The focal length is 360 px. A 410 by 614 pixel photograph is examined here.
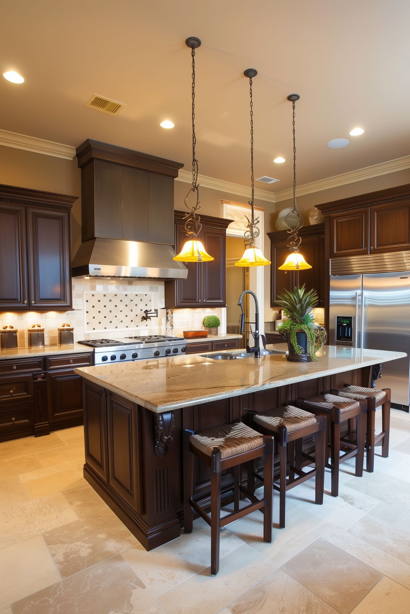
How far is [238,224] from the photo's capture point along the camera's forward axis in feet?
20.5

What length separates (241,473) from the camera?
254 centimetres

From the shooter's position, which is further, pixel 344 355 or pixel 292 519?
pixel 344 355

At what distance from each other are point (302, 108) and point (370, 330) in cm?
288

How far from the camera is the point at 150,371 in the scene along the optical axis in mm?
2547

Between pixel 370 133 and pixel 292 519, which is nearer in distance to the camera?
pixel 292 519

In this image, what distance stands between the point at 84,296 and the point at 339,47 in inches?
146

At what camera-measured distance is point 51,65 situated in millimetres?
2854

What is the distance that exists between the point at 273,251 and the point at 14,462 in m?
5.10

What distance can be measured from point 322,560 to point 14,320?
379 centimetres

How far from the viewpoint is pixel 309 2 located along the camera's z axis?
2289 millimetres

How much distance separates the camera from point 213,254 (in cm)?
561

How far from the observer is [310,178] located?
5.73 meters

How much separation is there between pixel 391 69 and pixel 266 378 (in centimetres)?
277

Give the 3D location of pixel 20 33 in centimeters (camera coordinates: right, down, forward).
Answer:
(-129, -192, 252)

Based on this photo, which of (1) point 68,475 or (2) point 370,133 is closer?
(1) point 68,475

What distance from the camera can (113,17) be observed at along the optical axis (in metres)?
2.40

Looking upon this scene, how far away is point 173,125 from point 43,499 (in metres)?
3.70

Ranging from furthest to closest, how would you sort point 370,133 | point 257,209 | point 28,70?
point 257,209 → point 370,133 → point 28,70

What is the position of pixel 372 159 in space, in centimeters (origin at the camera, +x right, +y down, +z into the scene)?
(230, -203, 494)

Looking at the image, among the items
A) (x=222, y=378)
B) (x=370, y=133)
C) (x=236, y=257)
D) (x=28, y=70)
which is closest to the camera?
(x=222, y=378)

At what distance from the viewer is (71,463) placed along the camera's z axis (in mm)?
3178

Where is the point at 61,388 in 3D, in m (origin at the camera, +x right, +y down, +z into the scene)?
(-1.58, 0.90, 3.96)
